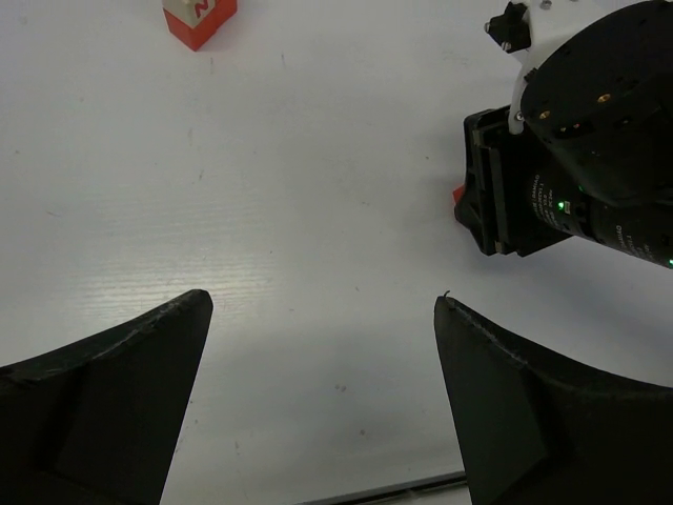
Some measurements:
Q1. If the dark strip @ (443, 483) and the lettered red-orange block @ (195, 20) are sorted by x with reverse=True, which ends up last, the lettered red-orange block @ (195, 20) or the dark strip @ (443, 483)?
1) the lettered red-orange block
2) the dark strip
A1. 1

Q2. Which way would you flick the lettered red-orange block @ (195, 20), right or left from the camera's view, to widen its gap to the dark strip @ (443, 483)?
1) left
2) right
A2. 1

